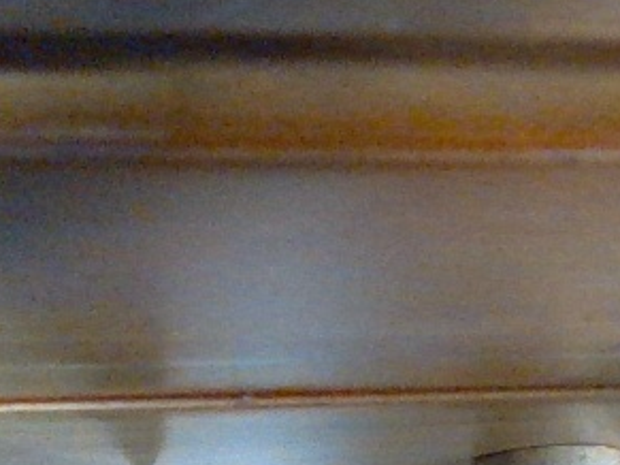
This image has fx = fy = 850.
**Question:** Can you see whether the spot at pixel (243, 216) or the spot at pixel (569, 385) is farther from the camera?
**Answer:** the spot at pixel (569, 385)

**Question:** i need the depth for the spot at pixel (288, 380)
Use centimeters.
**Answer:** ~7.6 cm

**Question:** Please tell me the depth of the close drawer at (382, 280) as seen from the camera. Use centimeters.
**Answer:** ~5.9 cm

